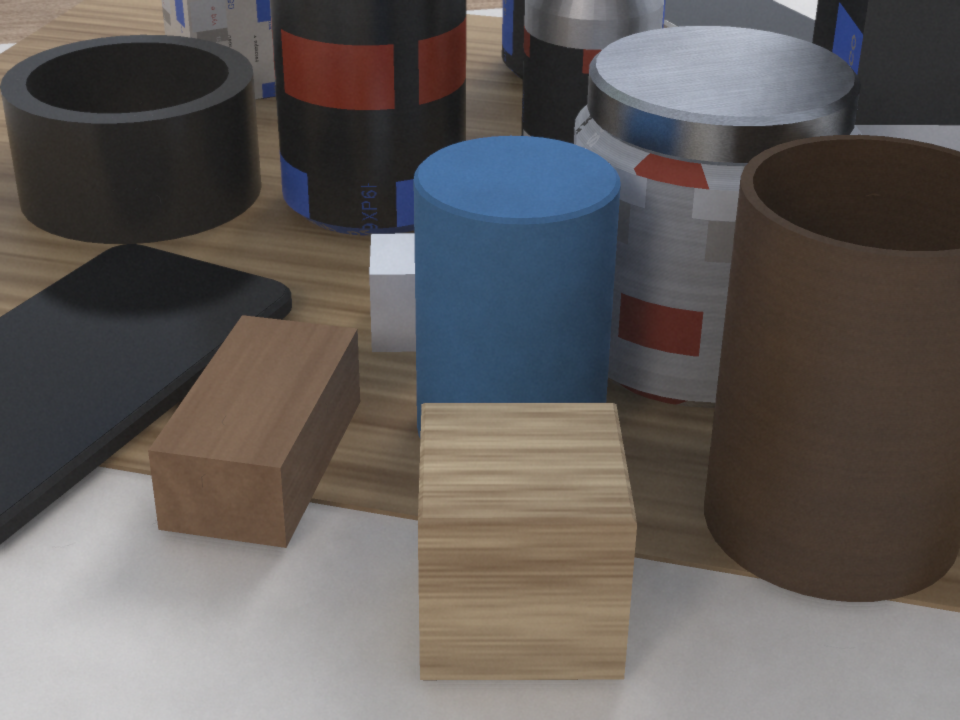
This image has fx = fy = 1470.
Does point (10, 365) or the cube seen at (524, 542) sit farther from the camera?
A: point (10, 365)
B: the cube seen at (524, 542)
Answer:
A
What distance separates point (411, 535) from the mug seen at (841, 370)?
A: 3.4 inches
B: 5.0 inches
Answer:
B
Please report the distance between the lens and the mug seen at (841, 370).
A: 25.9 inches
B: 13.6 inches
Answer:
B
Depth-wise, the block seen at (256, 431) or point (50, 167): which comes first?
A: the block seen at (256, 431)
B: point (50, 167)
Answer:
A
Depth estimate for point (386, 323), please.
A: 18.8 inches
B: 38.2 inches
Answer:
A
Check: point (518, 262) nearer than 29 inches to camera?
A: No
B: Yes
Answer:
B
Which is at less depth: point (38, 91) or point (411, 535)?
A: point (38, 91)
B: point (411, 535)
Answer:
B
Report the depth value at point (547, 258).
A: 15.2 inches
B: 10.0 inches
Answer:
A
